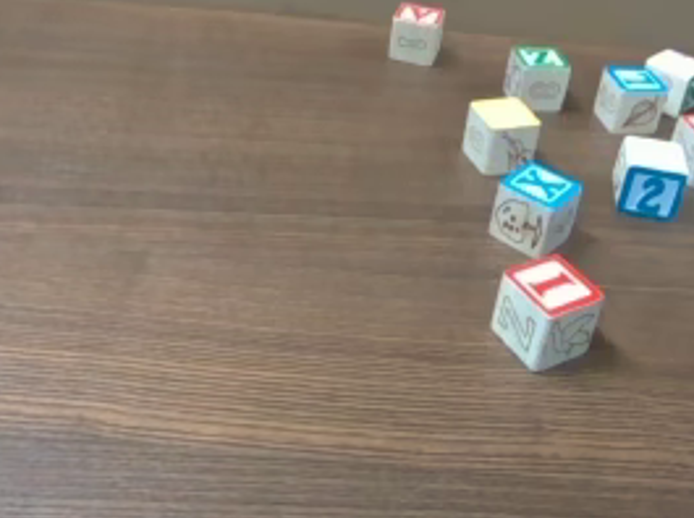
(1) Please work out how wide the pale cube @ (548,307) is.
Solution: roughly 4.6 centimetres
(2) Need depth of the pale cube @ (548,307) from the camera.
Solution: roughly 32.4 centimetres
